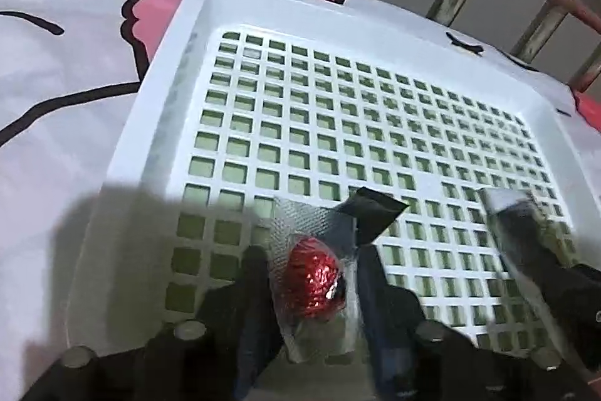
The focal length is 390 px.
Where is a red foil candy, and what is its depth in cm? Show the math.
Position in the image: (313, 288)
Opposite edges: (281, 279), (342, 277)
Apparent span = √((342 − 281)² + (279 − 277)²) = 61 px
Actual span ≈ 1.9 cm
Distance from the camera = focal length × actual span ÷ apparent span = 390 × 1.9 ÷ 61 = 12.1 cm
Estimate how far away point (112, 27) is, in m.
0.226
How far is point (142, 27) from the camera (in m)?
0.236
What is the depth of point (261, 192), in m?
0.176
